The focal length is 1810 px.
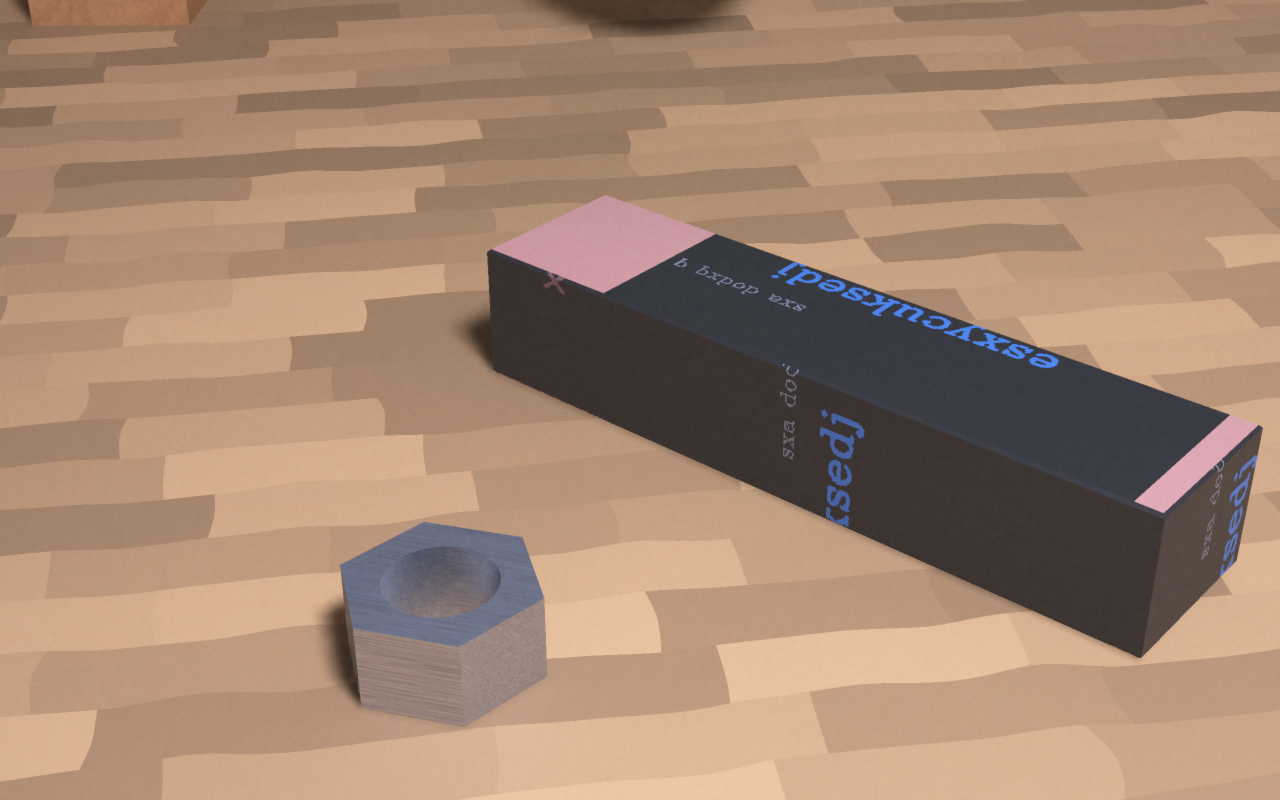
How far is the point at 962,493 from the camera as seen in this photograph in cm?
39.2

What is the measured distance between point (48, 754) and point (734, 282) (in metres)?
0.20

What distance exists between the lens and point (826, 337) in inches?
16.70

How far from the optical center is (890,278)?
1.745 feet

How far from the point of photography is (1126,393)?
1.316ft

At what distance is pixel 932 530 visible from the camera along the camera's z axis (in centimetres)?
40.2

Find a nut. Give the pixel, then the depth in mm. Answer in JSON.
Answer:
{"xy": [445, 650], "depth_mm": 352}

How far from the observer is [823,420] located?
1.349 feet

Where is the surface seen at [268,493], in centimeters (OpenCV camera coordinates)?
(-8.9, 2.2, 43.5)

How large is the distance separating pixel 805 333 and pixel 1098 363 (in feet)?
0.34

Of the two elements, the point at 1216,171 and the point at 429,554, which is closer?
the point at 429,554

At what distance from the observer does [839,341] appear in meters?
0.42

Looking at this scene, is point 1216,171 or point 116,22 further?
point 116,22

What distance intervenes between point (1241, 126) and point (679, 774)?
1.266 feet

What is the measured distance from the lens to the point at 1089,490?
36.9cm

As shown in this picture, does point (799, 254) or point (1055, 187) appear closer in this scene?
point (799, 254)

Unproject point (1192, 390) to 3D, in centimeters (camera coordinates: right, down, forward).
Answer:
(14.5, -0.2, 47.5)

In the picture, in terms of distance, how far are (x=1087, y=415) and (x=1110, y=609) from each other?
0.141 ft
